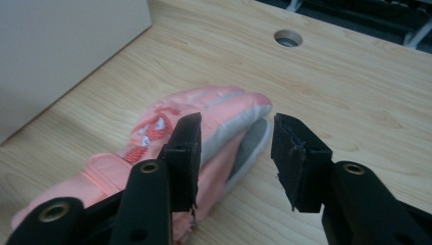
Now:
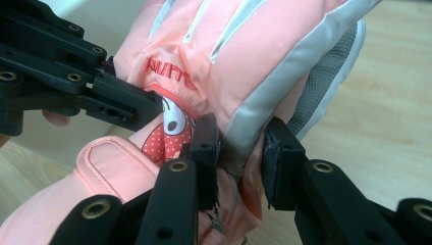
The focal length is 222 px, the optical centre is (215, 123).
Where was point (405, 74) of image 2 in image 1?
[331, 82]
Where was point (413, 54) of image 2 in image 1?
[338, 68]
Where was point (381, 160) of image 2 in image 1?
hidden
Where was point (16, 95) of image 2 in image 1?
moved
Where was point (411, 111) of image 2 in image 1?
[332, 112]
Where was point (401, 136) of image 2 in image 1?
[323, 131]
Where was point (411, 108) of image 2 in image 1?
[332, 110]
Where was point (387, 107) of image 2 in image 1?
[315, 107]
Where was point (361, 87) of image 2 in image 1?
[297, 89]
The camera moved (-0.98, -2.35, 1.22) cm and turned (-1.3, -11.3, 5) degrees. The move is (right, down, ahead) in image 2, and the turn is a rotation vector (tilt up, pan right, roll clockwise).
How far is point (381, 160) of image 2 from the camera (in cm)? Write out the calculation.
Same point in image 1: hidden, so can't triangulate
Estimated depth ≈ 22.2 cm
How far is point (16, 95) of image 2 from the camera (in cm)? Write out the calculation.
Same point in image 1: it moved, so can't triangulate
Estimated depth ≈ 8.3 cm
